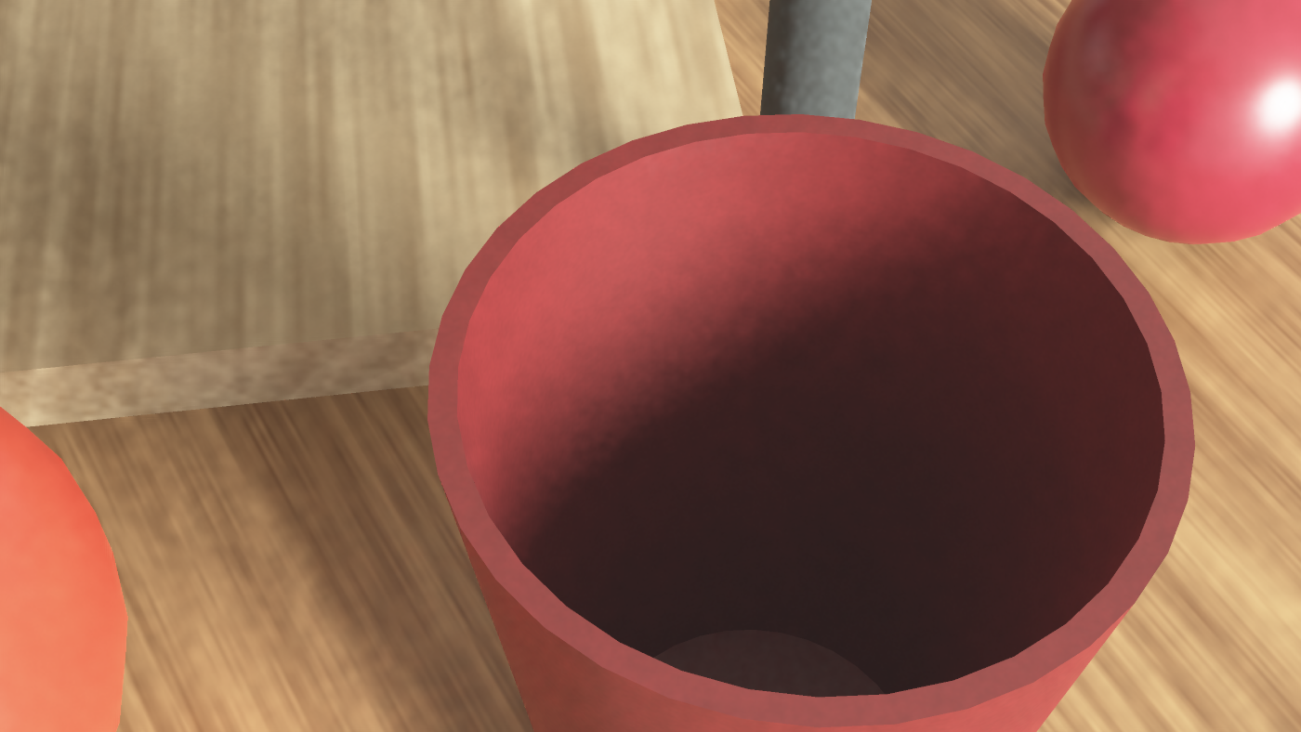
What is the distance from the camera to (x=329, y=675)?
26.7 centimetres

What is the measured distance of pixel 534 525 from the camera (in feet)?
0.703

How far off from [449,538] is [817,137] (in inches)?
4.41

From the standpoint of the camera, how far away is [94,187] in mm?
310

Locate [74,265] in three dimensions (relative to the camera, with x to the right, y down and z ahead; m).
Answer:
(-0.100, -0.017, 0.299)

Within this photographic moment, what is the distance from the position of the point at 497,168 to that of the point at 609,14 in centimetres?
4.7

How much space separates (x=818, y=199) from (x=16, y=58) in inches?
7.57

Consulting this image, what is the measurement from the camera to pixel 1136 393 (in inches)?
7.24

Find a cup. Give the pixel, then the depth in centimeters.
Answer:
[805, 436], 23.7 centimeters

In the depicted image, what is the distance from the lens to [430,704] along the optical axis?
26.5 centimetres

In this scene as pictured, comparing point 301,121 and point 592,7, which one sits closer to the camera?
point 301,121

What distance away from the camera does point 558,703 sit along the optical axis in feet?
0.585

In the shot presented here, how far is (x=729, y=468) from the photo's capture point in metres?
0.241

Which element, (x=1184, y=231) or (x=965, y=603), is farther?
(x=1184, y=231)

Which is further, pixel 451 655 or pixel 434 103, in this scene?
pixel 434 103

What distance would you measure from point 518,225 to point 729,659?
100 mm

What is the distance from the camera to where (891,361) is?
22.2cm

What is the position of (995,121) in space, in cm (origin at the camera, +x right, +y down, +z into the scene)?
(6.9, -4.9, 34.5)
